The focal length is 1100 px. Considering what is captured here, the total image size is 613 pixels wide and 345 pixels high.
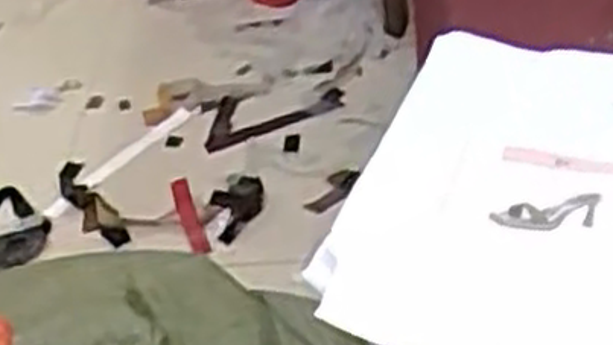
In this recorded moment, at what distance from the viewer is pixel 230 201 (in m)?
1.54

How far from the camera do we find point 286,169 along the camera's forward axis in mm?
1578

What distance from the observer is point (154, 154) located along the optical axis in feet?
5.34

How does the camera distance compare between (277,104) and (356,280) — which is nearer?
(356,280)

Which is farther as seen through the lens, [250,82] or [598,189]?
[250,82]

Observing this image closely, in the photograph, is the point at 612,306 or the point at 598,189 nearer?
the point at 612,306

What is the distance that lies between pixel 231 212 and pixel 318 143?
17.7 cm

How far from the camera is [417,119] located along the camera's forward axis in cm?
54.6

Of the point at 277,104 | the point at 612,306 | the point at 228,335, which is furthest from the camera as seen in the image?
the point at 277,104

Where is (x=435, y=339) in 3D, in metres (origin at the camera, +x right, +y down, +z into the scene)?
(0.053, 0.068, 0.451)

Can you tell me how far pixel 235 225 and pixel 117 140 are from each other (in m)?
0.35

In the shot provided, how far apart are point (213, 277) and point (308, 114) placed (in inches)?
30.15

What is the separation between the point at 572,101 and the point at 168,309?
49.1cm

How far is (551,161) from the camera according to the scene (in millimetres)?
528

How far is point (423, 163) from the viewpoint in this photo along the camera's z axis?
20.56 inches

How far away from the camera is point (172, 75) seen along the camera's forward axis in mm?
1789

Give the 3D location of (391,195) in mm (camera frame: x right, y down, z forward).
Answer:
(40, 11, 516)

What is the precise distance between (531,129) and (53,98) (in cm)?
133.7

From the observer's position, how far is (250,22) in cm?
188.5

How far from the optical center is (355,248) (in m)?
0.50

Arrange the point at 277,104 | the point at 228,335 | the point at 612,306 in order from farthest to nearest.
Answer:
the point at 277,104 → the point at 228,335 → the point at 612,306

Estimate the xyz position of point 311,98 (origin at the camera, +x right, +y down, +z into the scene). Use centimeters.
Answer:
(0.7, -11.6, 171.8)

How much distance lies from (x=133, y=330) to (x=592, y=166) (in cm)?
48.6
